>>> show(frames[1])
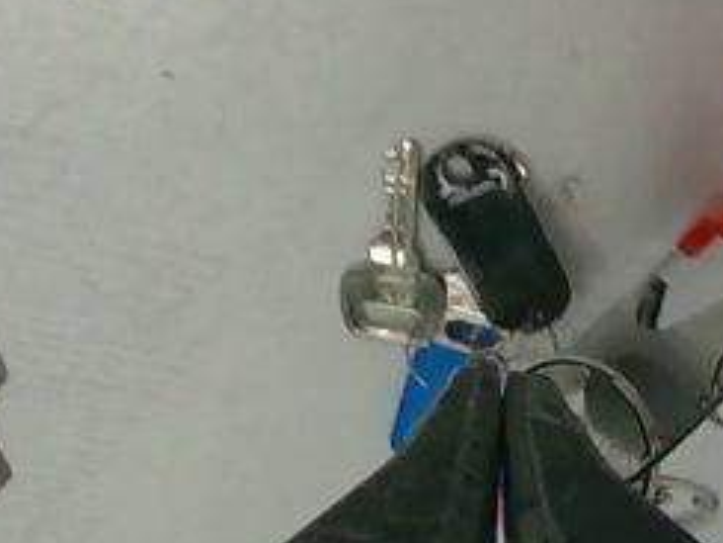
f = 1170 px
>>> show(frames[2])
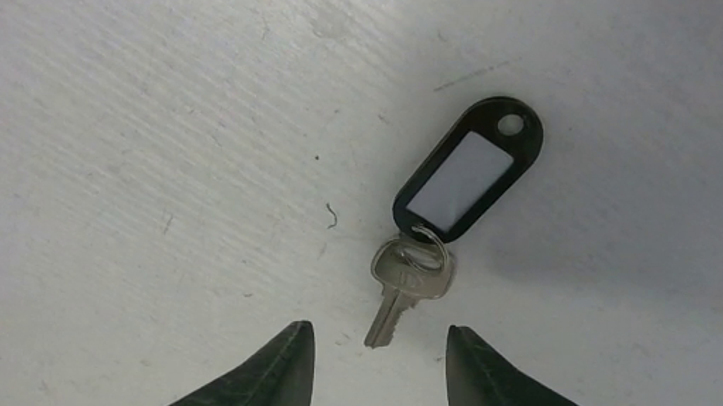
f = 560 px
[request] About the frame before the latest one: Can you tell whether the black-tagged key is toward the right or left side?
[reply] right
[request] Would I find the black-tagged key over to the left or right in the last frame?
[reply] right
